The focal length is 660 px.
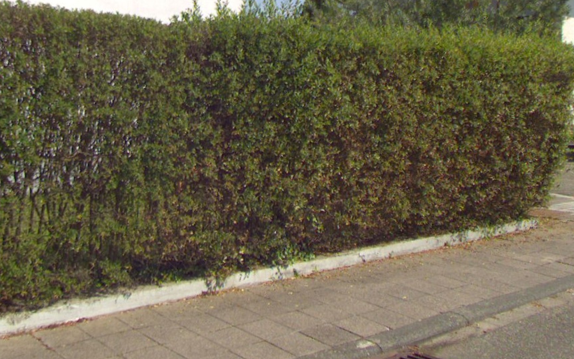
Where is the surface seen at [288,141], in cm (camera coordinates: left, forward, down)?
(0, 561, -30)

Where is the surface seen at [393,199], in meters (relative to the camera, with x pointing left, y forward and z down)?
(-1.03, 6.92, 0.18)

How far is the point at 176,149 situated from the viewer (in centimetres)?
485

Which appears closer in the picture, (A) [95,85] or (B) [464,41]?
(A) [95,85]

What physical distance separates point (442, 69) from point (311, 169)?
1.91 meters

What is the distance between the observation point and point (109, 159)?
4593 mm

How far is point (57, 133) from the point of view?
4.39 metres

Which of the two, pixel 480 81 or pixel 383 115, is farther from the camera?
pixel 480 81

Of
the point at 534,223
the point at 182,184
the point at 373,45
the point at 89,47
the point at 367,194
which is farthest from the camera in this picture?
the point at 534,223

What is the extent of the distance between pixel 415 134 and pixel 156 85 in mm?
3082

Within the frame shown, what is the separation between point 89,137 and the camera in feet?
14.6

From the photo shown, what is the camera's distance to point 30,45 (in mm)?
4124

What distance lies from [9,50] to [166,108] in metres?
1.19

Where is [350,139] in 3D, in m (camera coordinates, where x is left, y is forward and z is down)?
(-0.56, 6.26, -0.36)

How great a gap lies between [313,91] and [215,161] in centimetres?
109

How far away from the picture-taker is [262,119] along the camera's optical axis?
539 cm

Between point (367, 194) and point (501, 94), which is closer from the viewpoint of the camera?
point (367, 194)

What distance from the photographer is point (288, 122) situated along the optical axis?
559 centimetres

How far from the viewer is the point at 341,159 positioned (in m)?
6.33

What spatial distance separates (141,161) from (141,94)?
0.46 metres

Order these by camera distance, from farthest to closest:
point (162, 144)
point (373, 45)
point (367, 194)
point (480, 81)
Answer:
1. point (480, 81)
2. point (367, 194)
3. point (373, 45)
4. point (162, 144)

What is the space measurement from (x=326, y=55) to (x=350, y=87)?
1.23 ft

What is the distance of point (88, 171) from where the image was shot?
449cm
